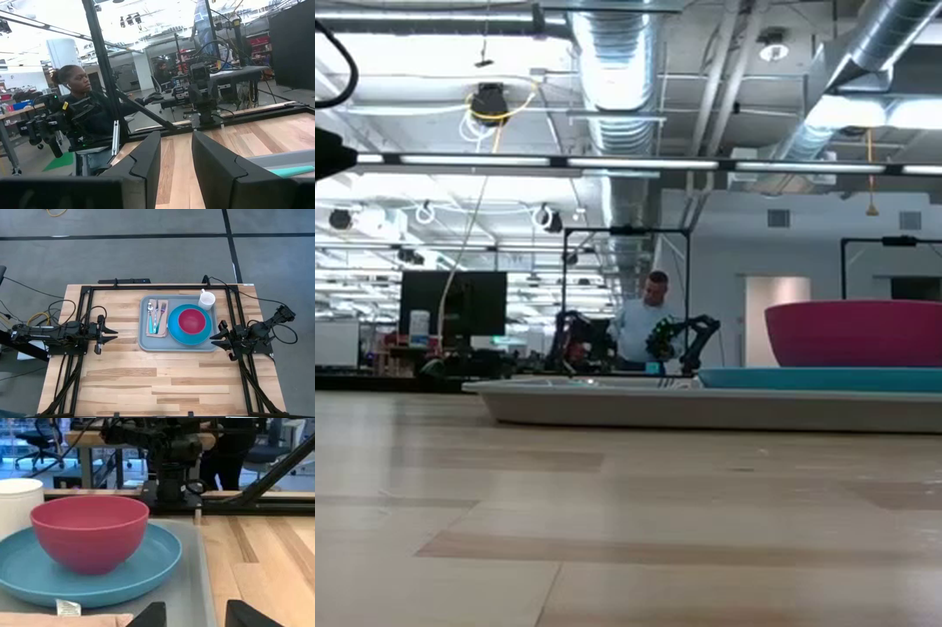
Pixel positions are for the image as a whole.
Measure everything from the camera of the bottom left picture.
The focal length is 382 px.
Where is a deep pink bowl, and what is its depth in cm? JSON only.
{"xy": [89, 530], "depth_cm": 41.8}
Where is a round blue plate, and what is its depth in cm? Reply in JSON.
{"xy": [138, 566], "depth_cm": 51.6}
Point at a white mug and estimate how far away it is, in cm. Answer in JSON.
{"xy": [9, 505], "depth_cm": 54.0}
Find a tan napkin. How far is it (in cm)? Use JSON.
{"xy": [99, 622], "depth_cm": 38.7}
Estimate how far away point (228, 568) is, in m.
0.53
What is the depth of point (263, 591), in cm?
47.2
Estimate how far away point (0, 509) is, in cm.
54.3
